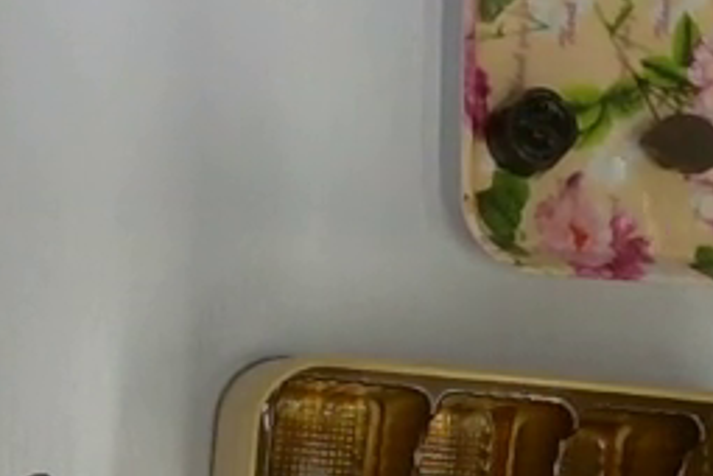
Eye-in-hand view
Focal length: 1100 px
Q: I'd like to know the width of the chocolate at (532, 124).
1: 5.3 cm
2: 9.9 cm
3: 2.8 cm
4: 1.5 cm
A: 3
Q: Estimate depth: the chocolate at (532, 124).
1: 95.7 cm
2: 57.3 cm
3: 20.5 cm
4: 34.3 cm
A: 4
